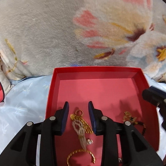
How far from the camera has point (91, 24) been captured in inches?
4.92

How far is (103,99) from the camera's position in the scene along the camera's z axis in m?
0.184

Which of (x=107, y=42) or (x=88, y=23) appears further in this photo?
(x=107, y=42)

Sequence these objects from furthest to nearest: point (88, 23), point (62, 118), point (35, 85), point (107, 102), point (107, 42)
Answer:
point (35, 85) → point (107, 102) → point (107, 42) → point (88, 23) → point (62, 118)

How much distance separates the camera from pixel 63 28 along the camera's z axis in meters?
0.137

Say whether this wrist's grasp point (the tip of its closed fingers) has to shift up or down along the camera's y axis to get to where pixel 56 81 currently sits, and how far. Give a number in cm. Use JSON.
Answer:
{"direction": "up", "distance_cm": 3.8}

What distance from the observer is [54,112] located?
15.5cm

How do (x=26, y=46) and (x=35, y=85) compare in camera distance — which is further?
(x=35, y=85)

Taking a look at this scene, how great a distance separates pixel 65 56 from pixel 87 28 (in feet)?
0.337

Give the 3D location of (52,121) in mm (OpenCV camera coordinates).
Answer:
(-30, 39, 68)

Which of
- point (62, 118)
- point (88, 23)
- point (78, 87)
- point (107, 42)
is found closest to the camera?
point (62, 118)

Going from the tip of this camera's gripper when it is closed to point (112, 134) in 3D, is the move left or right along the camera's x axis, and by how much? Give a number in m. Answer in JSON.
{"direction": "right", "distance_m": 0.034}

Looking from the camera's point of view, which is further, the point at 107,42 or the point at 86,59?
the point at 86,59

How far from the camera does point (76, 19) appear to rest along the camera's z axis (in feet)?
0.388

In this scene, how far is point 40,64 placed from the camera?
22.0 cm

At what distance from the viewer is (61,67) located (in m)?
0.177

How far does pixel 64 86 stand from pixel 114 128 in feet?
0.549

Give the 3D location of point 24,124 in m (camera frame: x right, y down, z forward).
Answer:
(-0.155, 0.113, 0.143)

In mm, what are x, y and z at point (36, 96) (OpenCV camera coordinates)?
(-137, 39, 201)

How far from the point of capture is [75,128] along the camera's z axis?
142 millimetres

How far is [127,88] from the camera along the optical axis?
7.90 inches

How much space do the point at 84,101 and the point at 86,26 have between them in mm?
167

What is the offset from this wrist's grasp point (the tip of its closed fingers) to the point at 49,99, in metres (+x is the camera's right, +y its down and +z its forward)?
(-0.055, -0.002, 0.007)

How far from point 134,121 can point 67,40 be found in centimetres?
26.1

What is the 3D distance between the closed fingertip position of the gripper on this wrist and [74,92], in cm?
6.6

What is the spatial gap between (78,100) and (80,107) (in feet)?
0.061

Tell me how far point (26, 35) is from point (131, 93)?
1.077 ft
